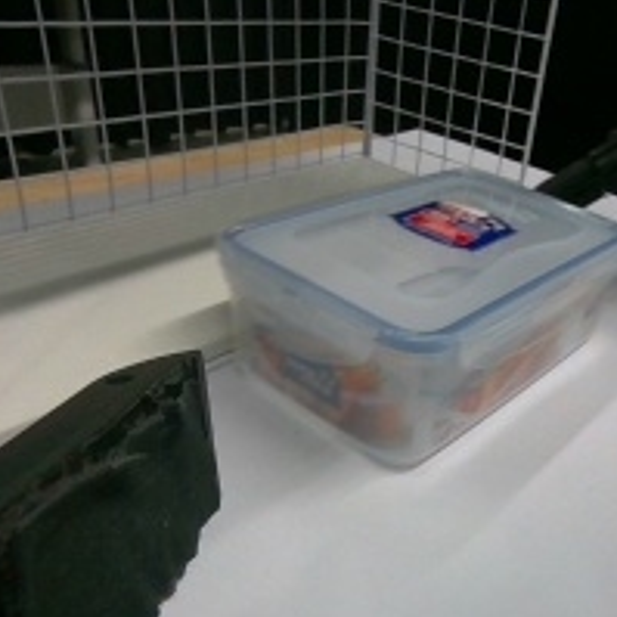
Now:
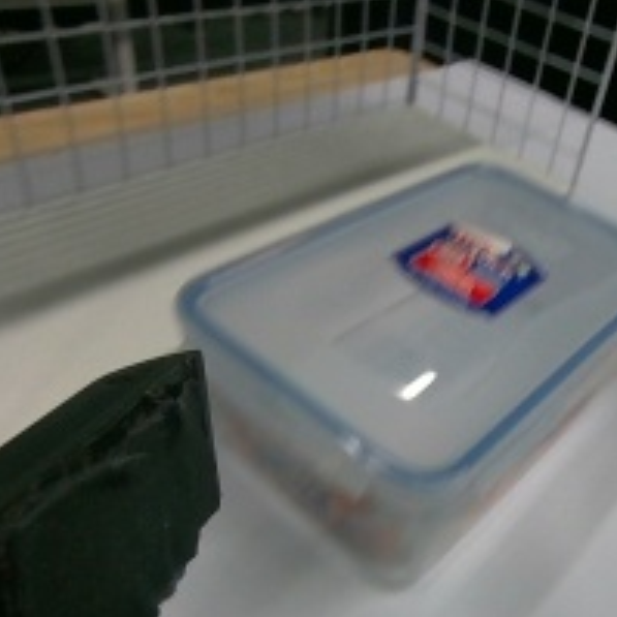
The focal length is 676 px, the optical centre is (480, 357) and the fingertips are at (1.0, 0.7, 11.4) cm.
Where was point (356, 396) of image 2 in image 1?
[364, 291]
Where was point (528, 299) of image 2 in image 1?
[504, 242]
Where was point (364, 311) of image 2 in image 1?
[370, 245]
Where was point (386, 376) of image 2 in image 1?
[389, 281]
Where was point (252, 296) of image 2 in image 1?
[281, 235]
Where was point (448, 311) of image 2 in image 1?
[437, 247]
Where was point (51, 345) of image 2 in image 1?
[52, 325]
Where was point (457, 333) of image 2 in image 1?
[445, 259]
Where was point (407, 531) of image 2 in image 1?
[407, 408]
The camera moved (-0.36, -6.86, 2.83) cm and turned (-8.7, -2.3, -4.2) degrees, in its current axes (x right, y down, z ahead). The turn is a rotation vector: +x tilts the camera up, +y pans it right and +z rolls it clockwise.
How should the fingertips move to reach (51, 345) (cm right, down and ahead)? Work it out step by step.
Match in image 1: (52, 325)
Lens distortion: small
With the camera's turn undone = (52, 325) rotated by (8.7, 2.3, 4.2) degrees = (87, 192)
Shift in y = 192 - 345 = -153 px
Pixels from centre = 192 - 357 = -165 px
Depth = (focal length · move down - pixels from centre · move ahead) / shift = (676 · (-6.86) - (-165) · 2.83) / (-153) = (-4637.36 - (-466.95)) / (-153) = -4170.41 / (-153) = 27.3 cm
Right of the camera ≈ -17.5 cm
Down from the camera ≈ -0.5 cm
Offset = (right, down, depth) - fingertips = (-17.5, -0.5, 27.3) - (1.0, 0.7, 11.4) = (-18.5, -1.2, 15.9) cm
Would the fingertips close on that exact spot? no
